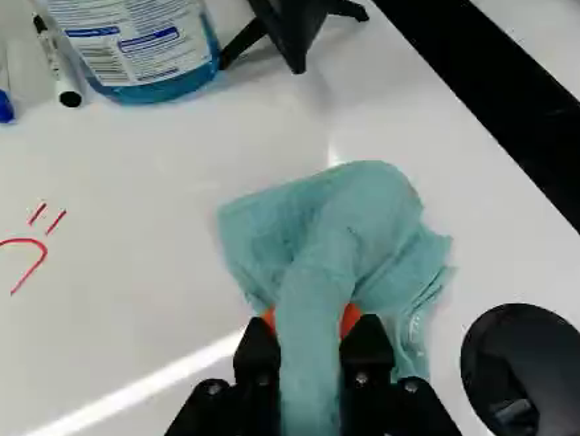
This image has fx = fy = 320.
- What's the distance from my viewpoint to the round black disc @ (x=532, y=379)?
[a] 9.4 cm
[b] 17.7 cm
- b
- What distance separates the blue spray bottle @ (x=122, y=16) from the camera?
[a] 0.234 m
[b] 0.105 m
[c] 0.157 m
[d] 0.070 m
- a
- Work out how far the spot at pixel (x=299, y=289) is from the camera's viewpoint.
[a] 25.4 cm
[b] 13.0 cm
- b
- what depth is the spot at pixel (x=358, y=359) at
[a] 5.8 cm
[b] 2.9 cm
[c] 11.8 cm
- c
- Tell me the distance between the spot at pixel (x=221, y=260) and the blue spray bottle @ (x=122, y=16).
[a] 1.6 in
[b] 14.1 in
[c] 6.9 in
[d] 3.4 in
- c
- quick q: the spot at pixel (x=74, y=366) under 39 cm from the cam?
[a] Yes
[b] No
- a
